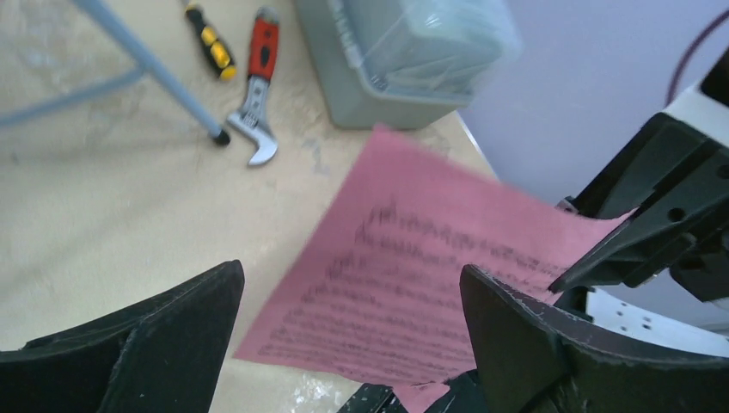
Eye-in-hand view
With only the camera's flash lighting them and equally reflective surfaces, which should I tell someone will look brighter, the pink page seen at <395, 218> or the screwdriver seen at <216, 51>?
the pink page
Is the screwdriver seen at <216, 51>'s center x pixel coordinate less than the pink page seen at <395, 218>'s?
yes
Would a small pan to the right move the screwdriver seen at <216, 51> closer to the edge of the picture?
yes
If the camera may only move in a straight line, which of the pink page seen at <395, 218> or the screwdriver seen at <216, 51> is the longer trip to bump?
the screwdriver
If image x increased to the left instead, would the x of the wrench seen at <247, 120> minus the x of the pink page seen at <395, 218> be negative or positive?
positive
Tapping the wrench seen at <247, 120> on its left edge sends it which way, toward the centre or away from the centre of the image?
toward the centre
